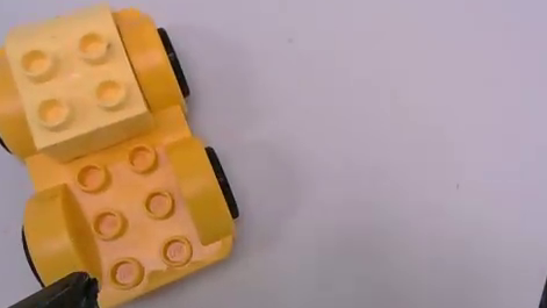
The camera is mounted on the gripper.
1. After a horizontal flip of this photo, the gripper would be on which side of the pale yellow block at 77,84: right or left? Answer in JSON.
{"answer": "left"}
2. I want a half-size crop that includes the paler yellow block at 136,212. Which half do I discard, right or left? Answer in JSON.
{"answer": "right"}
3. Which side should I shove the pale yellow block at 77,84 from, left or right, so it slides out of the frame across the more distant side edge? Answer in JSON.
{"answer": "left"}
